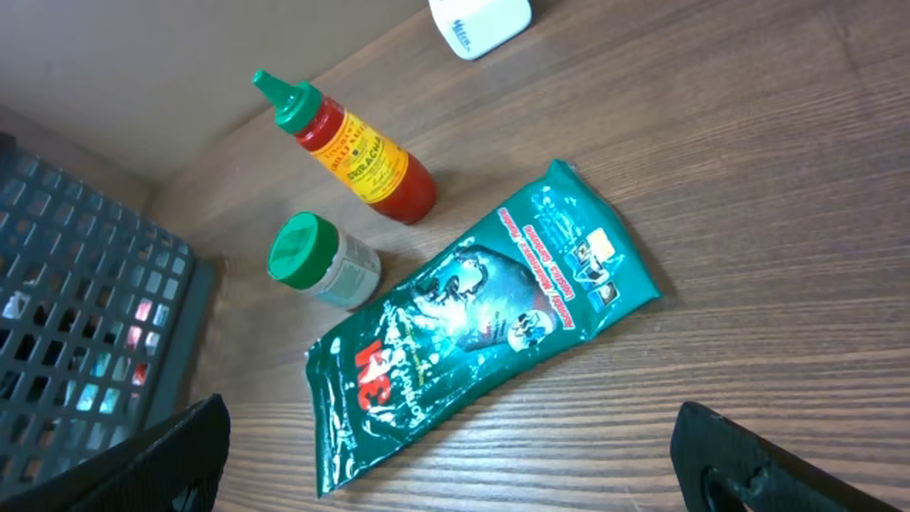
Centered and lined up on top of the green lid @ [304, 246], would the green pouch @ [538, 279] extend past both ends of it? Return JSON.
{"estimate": "yes"}
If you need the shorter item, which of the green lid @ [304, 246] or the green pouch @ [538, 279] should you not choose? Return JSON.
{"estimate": "the green pouch"}
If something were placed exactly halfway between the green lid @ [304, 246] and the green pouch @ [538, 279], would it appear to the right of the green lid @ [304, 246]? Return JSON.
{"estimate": "yes"}
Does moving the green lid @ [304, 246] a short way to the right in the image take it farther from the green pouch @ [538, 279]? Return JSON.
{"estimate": "no"}
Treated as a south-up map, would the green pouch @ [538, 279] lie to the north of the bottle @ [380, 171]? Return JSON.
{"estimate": "yes"}
